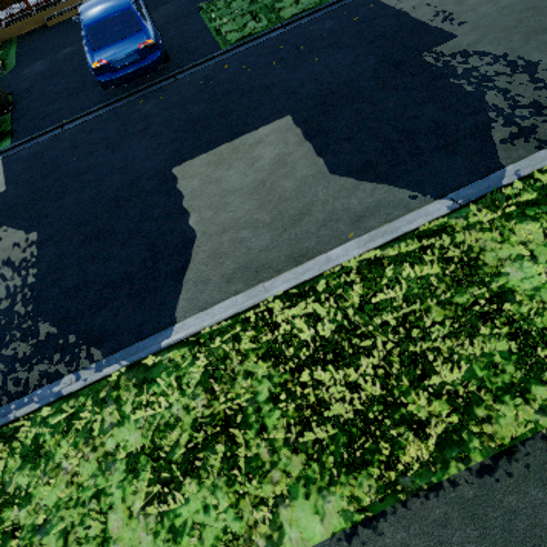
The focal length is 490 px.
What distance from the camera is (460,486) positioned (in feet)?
14.8

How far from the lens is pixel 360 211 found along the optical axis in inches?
272

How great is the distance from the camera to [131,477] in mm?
5444

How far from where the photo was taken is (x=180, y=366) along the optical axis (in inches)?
246

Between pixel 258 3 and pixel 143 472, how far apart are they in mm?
11126

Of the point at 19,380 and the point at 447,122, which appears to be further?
the point at 447,122

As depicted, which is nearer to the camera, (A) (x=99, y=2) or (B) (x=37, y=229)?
(B) (x=37, y=229)

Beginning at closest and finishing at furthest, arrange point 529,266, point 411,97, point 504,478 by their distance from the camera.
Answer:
point 504,478, point 529,266, point 411,97

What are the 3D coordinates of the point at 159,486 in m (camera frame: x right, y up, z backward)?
(-1.17, -2.14, -5.29)

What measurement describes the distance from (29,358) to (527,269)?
21.6ft

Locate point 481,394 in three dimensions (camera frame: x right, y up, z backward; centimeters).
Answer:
(203, -114, -489)

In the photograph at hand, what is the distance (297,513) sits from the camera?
4.79 meters

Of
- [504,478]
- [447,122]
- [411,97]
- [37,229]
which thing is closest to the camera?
[504,478]

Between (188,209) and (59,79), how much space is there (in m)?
7.33

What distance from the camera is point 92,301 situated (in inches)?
290

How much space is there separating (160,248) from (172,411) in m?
2.72

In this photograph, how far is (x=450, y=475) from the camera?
4.58 m

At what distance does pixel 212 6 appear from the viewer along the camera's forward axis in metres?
12.4

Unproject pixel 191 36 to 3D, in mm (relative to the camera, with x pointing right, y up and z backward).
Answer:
(-2070, 6024, -11895)

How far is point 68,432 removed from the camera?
6157 millimetres

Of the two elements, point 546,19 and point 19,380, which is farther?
point 546,19

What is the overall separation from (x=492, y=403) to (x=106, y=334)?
4.90 m

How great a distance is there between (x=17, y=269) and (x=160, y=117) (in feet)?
13.4
